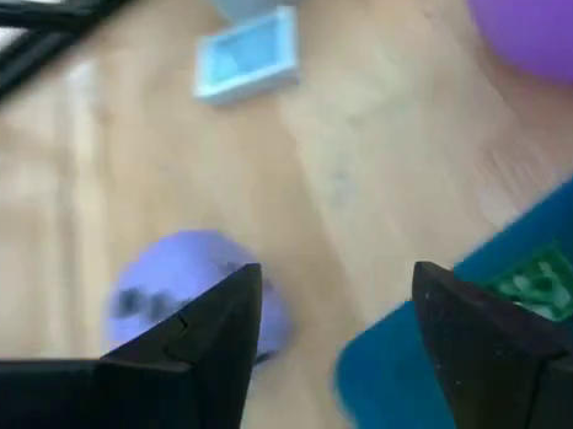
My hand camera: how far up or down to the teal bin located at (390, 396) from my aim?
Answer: 0.098 metres down.
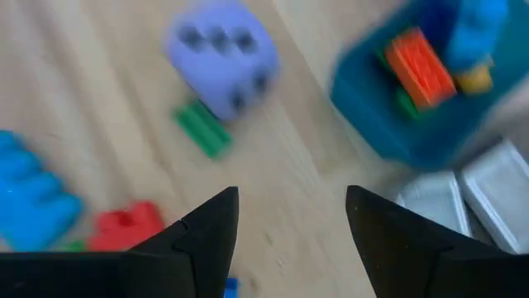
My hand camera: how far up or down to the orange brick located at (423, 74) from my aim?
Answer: 0.034 metres up.
